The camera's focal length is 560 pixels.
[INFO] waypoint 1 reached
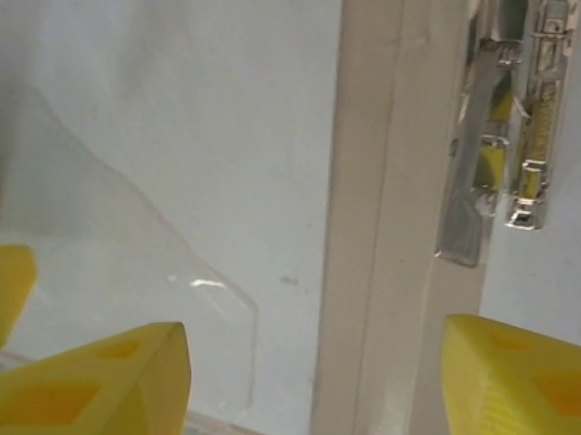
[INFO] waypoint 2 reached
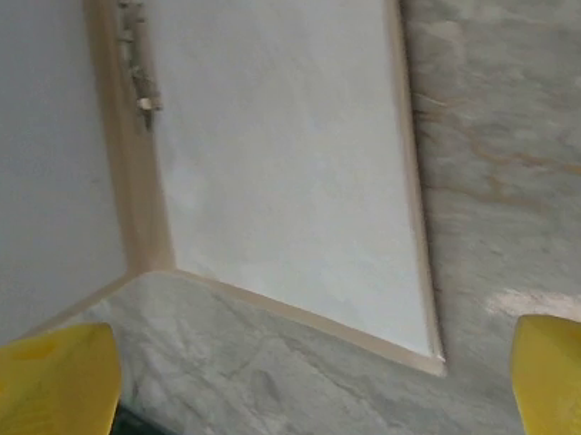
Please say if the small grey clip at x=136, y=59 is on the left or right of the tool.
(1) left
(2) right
1
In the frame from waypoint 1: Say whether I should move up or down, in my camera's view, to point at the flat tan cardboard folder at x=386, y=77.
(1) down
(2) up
2
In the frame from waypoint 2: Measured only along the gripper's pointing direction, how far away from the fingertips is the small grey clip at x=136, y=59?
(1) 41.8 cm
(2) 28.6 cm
2
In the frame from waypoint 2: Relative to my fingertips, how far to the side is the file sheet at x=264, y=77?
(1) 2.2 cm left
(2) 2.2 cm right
1
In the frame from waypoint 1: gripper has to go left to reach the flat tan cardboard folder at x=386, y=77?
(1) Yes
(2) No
2
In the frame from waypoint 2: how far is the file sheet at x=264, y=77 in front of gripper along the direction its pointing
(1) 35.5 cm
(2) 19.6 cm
2
